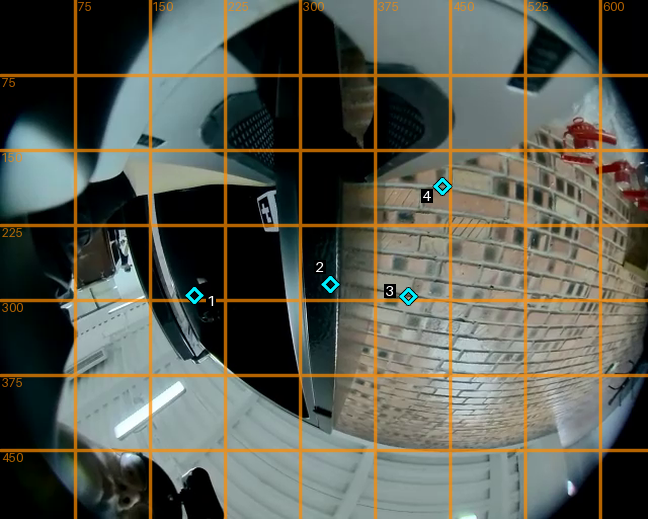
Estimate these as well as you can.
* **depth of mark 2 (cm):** 9
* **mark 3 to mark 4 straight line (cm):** 31
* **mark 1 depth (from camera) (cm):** 28
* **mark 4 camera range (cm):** 30
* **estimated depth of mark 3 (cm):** 41
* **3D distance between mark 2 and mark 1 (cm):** 35
